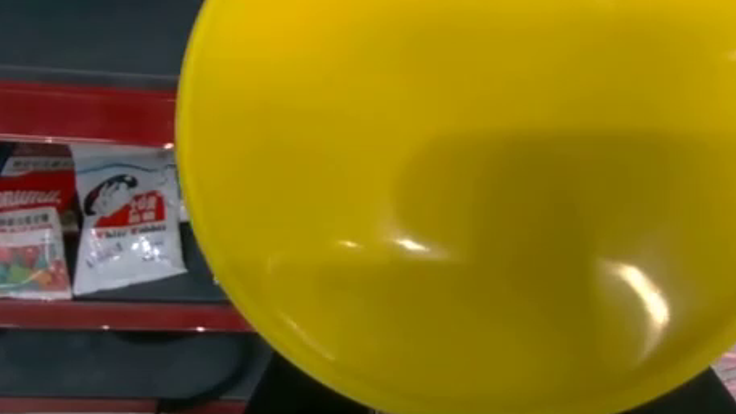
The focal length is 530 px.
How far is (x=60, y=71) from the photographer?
1.133ft

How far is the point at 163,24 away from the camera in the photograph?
0.38 m

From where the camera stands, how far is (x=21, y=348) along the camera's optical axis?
1104mm

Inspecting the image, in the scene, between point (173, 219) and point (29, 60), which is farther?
point (173, 219)

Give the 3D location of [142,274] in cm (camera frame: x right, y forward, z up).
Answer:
(-29.1, 72.2, -8.9)

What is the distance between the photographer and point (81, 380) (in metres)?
1.08

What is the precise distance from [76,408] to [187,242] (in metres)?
0.57

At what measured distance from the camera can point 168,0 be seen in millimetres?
389

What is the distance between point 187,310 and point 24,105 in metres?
0.42

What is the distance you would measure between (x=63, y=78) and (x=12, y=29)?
6.4cm

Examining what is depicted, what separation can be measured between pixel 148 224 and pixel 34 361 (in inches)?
22.89

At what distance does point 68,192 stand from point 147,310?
0.620 feet

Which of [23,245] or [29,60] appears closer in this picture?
[29,60]

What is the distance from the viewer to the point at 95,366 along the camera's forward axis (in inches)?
43.06

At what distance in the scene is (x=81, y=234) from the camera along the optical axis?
2.415ft

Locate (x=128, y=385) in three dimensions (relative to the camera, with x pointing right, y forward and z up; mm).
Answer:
(-465, 1083, -351)

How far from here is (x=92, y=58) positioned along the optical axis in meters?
0.36

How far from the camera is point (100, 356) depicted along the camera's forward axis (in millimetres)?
1099

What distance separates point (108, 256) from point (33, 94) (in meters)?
0.42

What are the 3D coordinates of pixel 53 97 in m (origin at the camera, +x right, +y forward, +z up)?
(-0.191, 0.346, 0.067)
